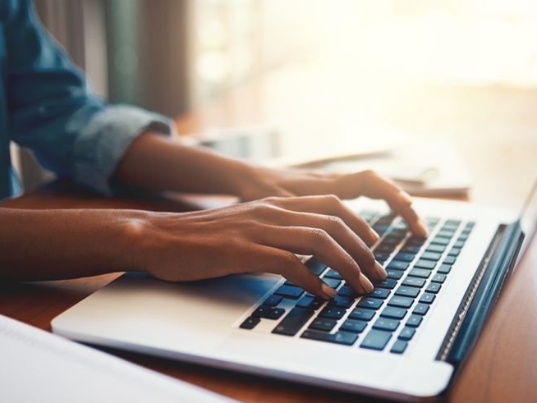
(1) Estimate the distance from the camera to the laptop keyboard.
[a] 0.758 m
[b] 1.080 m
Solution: a
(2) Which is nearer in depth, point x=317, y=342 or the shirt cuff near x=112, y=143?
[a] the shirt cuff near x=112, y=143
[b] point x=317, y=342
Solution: b
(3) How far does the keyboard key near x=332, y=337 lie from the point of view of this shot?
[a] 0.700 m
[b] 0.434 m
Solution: a
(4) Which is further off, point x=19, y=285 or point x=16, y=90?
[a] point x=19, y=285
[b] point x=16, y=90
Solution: b
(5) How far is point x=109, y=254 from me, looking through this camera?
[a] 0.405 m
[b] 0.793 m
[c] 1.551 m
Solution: b
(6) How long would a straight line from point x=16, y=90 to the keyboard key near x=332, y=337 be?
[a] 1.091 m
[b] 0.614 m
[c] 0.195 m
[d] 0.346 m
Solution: b
